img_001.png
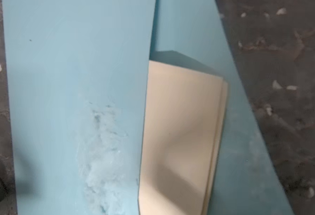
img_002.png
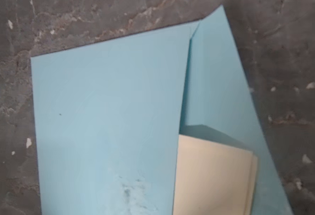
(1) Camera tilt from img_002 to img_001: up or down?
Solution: down
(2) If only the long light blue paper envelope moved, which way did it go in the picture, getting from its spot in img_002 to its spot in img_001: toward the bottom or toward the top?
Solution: toward the top
